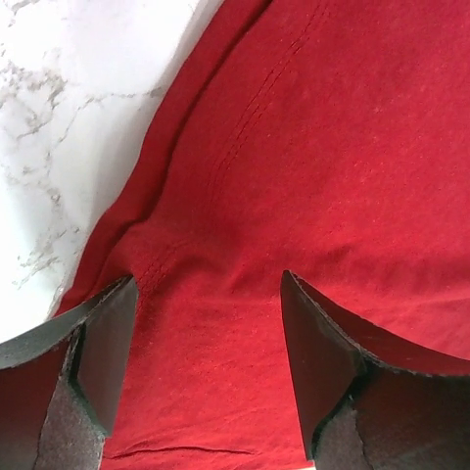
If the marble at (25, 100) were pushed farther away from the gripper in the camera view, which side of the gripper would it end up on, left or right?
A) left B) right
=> A)
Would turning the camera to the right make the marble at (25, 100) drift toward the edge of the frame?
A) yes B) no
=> A)
